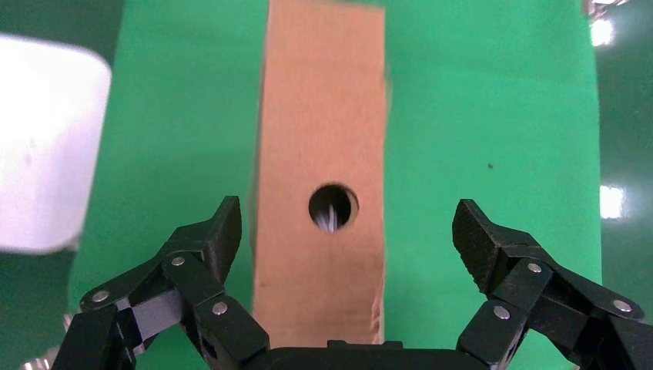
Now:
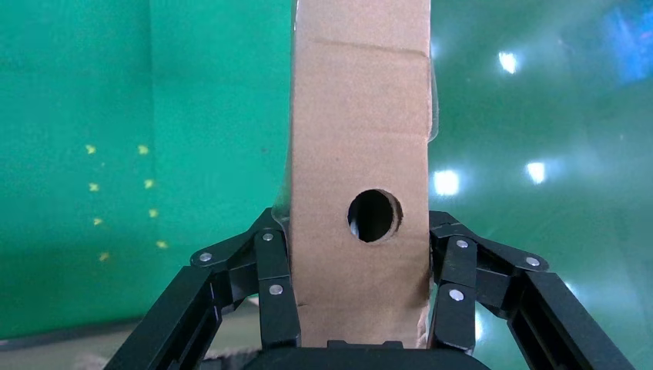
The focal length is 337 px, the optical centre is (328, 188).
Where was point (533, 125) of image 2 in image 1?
out of view
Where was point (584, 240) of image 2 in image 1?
out of view
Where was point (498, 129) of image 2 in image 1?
out of view
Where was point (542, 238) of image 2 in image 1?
out of view
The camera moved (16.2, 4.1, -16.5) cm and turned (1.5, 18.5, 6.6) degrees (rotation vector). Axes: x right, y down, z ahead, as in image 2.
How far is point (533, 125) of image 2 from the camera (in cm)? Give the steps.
Same point in image 1: out of view, so can't triangulate
Depth by eye: about 80.9 cm
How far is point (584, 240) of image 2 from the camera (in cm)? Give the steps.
Same point in image 1: out of view, so can't triangulate
Depth by eye: about 78.9 cm
